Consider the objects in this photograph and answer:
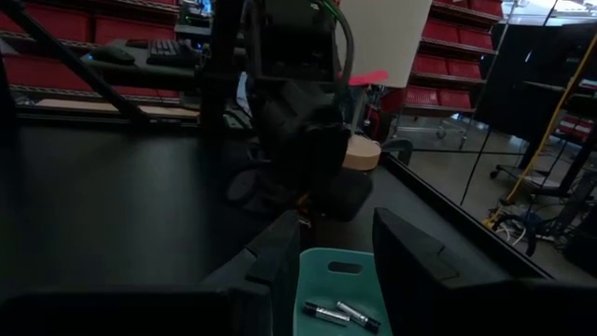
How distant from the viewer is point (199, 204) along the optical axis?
1.365 feet

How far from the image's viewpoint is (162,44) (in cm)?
111.9

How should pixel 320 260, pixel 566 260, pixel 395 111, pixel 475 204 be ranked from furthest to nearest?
pixel 395 111, pixel 475 204, pixel 566 260, pixel 320 260

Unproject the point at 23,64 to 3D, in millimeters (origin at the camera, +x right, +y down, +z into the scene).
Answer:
(-1902, -716, 2072)

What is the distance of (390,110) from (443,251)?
3.564 metres

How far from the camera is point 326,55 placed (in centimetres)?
27.5

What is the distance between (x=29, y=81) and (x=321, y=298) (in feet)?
9.030

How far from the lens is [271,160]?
0.781 ft

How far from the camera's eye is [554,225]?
7.253 feet

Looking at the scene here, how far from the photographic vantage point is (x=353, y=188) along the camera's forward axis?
32.8 centimetres

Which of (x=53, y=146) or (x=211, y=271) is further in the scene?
(x=53, y=146)

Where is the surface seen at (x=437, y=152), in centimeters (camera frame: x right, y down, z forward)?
(157.7, -19.4, 350.6)

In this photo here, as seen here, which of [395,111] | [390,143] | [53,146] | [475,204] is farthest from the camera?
[395,111]

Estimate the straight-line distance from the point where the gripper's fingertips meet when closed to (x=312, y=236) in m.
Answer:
0.298

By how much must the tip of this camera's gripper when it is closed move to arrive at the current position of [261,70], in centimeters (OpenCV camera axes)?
(-4.3, -10.1, 14.4)

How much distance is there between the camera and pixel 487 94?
11.425 feet

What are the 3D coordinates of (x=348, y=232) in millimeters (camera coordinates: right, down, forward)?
(65, 87, 420)

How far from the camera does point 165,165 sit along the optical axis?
1.624 ft

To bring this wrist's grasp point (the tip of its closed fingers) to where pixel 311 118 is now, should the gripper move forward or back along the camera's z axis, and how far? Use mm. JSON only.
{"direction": "forward", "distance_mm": 111}

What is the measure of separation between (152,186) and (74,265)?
0.161m

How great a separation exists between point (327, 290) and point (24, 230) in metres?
0.323

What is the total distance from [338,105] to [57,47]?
533 mm

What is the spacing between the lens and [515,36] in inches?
124.73

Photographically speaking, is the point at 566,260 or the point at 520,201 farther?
the point at 520,201

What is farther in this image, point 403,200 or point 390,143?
point 390,143

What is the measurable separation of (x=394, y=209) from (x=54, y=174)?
0.507 metres

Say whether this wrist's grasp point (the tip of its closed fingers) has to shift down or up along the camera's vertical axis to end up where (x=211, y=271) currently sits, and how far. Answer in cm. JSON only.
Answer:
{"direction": "down", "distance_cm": 8.7}
